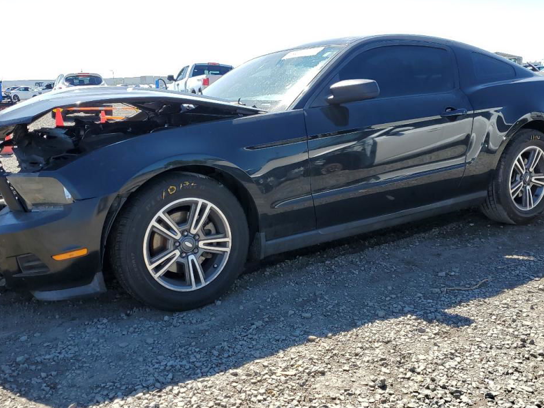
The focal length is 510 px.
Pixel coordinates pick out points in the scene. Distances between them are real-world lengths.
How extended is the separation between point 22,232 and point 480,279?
2.75m

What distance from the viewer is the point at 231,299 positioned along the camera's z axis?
309 centimetres

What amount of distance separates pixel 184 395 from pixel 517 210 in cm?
336

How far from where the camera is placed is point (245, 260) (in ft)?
10.4

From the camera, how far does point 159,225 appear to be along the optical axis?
2.82 m

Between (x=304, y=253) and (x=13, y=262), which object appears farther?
(x=304, y=253)

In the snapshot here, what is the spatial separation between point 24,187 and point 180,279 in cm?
100

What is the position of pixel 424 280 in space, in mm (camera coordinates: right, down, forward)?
(976, 489, 3351)

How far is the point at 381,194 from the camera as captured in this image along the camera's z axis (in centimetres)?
356

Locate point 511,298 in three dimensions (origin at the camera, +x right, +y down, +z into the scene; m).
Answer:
(1.40, 0.55, 3.08)

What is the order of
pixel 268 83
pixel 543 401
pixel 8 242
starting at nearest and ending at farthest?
pixel 543 401
pixel 8 242
pixel 268 83

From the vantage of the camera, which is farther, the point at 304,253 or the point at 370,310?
the point at 304,253

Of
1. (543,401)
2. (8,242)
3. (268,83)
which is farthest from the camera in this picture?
(268,83)

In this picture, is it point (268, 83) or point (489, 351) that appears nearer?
point (489, 351)

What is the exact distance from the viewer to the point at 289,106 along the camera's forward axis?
3.29m

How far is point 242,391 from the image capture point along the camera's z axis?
2196mm

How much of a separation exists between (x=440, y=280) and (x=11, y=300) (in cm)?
268

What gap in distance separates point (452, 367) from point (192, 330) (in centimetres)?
129

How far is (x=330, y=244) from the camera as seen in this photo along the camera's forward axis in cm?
403

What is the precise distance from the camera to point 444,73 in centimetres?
404

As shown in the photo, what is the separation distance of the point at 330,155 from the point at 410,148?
697 millimetres

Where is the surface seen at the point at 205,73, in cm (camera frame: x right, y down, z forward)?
(-268, -522, 2032)

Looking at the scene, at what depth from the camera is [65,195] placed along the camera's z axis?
260 cm
